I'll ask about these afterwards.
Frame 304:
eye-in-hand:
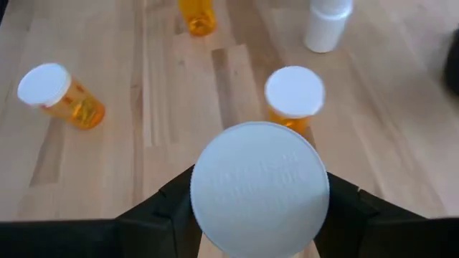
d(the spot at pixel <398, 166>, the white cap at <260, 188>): 20.0 cm
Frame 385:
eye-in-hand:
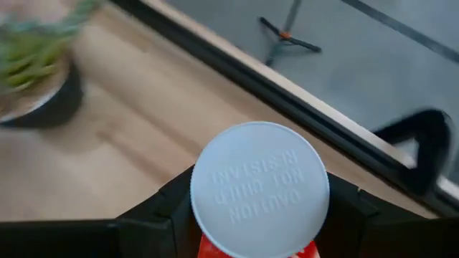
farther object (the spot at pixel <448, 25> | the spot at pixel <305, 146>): the spot at pixel <448, 25>
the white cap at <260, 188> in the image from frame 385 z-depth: 7.3 cm
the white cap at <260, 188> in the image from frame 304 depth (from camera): 7.2 cm
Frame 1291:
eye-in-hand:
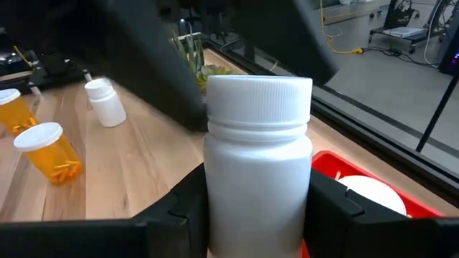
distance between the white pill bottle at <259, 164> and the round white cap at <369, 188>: 12.9 cm
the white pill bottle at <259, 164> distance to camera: 6.8 cm
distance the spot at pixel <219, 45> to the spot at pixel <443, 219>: 62.4 cm
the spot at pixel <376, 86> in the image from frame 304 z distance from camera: 24.6 cm
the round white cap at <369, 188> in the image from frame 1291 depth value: 15.9 cm
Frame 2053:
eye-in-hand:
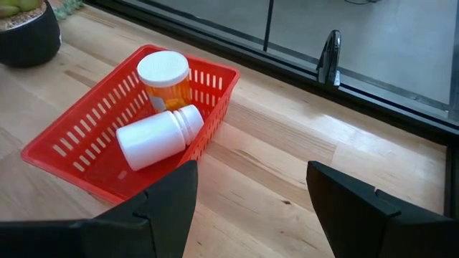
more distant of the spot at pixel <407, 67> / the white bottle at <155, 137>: the spot at pixel <407, 67>
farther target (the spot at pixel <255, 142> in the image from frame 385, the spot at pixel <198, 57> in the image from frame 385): the spot at pixel <198, 57> in the image from frame 385
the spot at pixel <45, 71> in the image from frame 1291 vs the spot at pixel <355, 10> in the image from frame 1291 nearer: the spot at pixel <45, 71> in the image from frame 1291
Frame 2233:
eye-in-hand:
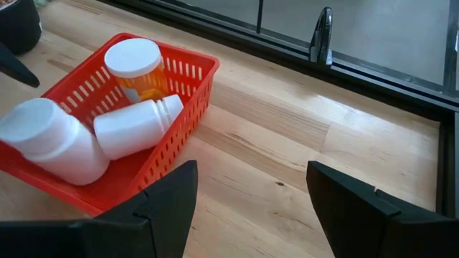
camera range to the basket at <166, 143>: 16.7 cm
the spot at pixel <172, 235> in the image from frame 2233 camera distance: 7.3 cm
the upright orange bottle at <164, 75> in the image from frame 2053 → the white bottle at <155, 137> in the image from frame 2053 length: 5.4 cm
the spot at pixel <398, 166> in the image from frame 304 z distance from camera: 21.2 cm
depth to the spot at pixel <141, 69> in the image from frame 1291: 6.1 cm
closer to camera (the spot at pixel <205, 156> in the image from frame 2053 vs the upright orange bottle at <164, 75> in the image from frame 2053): the upright orange bottle at <164, 75> in the image from frame 2053
